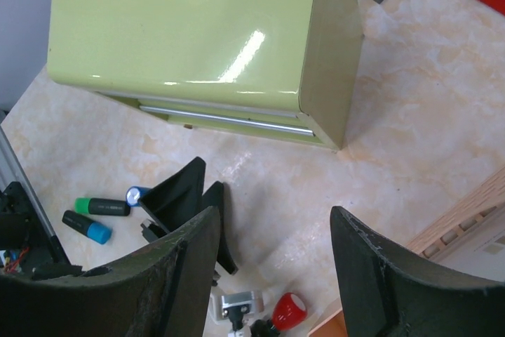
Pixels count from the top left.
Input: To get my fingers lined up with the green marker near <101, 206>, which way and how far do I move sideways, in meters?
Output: 0.284 meters to the left
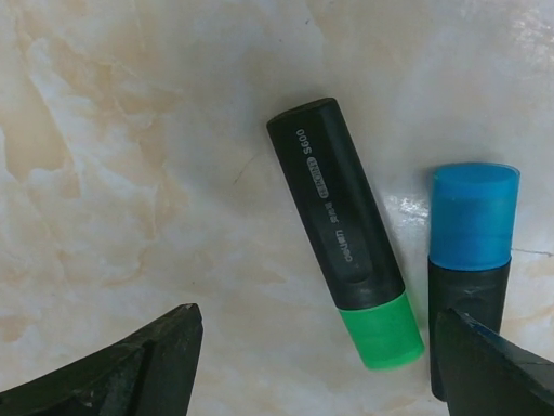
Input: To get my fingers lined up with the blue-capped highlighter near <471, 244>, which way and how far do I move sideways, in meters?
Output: 0.051 meters to the right
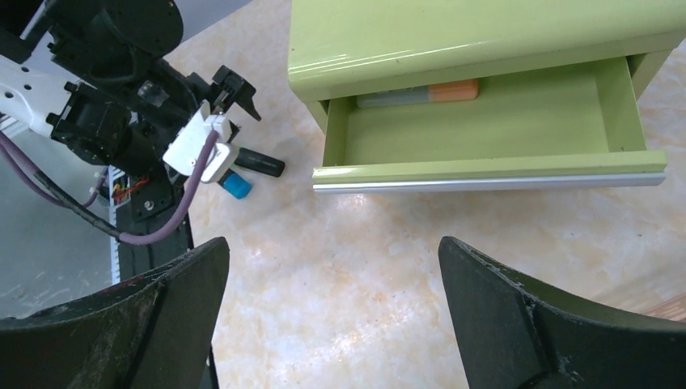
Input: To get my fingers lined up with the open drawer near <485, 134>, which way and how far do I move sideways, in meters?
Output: 0.136 meters to the right
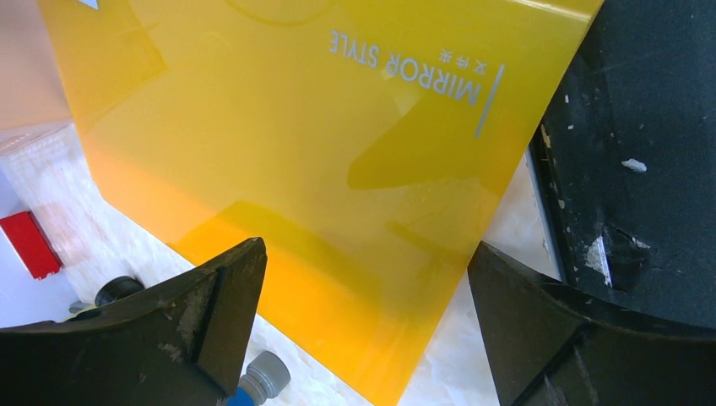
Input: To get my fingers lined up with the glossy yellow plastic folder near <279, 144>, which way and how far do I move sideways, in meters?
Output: 0.038 meters to the left
